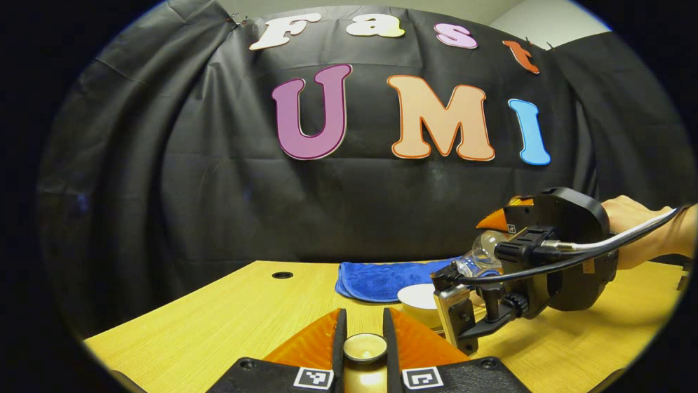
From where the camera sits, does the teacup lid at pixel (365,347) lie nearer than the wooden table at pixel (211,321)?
Yep
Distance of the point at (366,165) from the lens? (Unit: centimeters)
61.8 centimeters
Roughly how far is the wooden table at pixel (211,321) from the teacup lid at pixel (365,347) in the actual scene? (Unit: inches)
11.0 inches
